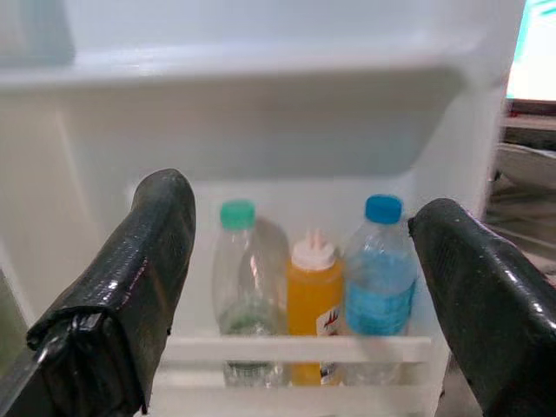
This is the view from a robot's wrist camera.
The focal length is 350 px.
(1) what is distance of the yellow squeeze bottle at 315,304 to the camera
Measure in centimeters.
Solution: 28.2 centimeters
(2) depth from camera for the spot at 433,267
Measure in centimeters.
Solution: 9.1 centimeters
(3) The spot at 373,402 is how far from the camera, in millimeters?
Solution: 291 millimeters
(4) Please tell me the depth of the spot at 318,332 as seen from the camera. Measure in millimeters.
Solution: 288 millimeters
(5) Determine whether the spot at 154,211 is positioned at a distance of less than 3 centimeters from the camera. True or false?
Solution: false
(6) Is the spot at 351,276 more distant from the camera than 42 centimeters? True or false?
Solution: false
